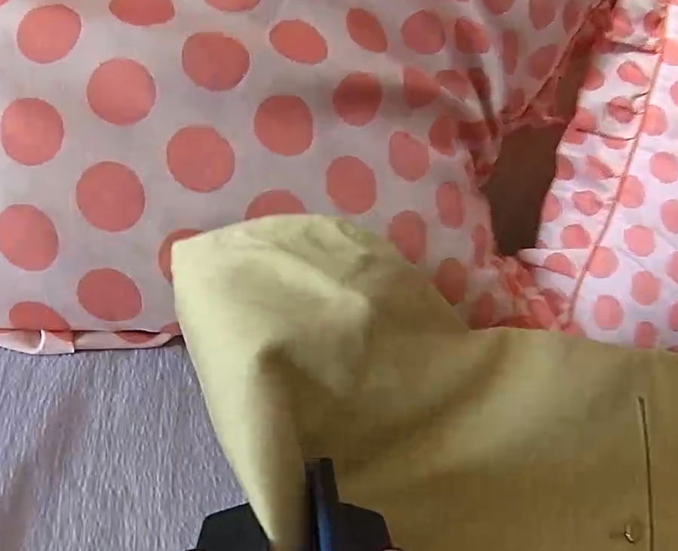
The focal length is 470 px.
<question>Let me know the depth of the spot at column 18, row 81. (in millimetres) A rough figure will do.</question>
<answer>142 millimeters from the camera.</answer>
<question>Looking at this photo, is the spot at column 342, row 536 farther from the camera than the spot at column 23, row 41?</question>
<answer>no</answer>
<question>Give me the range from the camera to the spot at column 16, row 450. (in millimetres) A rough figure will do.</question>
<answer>Maybe 139 millimeters.</answer>
